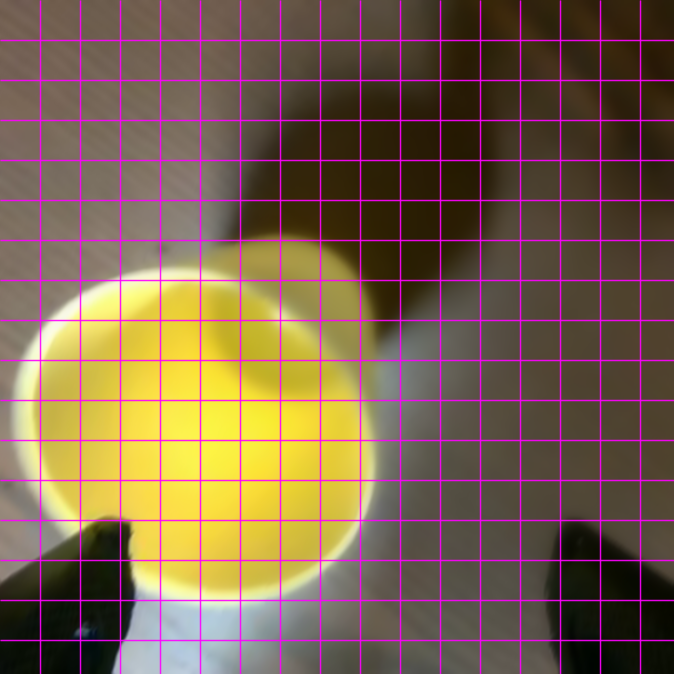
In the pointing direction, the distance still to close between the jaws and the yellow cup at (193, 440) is 6.7 cm.
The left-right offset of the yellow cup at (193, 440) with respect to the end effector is 3.8 cm to the left.
